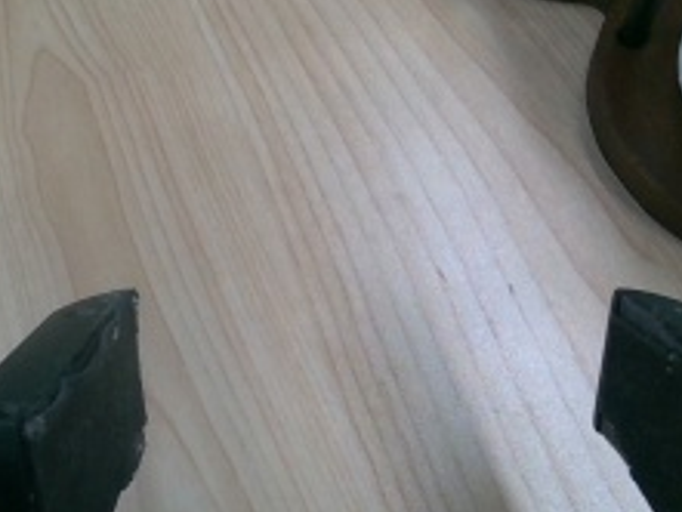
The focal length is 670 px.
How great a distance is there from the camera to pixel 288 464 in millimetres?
153

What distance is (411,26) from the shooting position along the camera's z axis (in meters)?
0.209

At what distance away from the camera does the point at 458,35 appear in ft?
0.675

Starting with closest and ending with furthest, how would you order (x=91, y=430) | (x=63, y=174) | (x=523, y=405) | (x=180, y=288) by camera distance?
(x=91, y=430), (x=523, y=405), (x=180, y=288), (x=63, y=174)

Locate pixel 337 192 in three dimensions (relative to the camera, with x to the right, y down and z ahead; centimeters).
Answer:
(-0.1, -1.7, 18.5)

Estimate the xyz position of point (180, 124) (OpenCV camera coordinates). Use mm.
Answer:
(-48, -39, 201)

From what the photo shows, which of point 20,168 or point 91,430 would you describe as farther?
point 20,168

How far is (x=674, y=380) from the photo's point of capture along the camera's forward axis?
3.18 inches

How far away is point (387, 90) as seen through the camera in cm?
19.9

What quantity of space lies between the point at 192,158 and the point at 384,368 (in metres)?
0.084

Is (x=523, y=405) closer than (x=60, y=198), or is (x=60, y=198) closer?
(x=523, y=405)

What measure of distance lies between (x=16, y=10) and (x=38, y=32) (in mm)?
15

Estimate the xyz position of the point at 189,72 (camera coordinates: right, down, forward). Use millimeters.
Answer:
(-47, -57, 210)

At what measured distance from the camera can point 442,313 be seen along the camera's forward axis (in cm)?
16.6

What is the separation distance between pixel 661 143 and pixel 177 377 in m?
0.133

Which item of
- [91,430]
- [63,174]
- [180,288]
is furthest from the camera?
[63,174]

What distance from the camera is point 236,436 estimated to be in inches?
6.17

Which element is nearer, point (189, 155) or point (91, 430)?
point (91, 430)

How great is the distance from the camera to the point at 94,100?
209 mm

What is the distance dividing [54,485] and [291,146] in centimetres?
13.9

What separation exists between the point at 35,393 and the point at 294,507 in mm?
94

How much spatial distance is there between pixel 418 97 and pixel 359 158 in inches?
1.04

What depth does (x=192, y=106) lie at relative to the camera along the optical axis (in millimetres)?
204
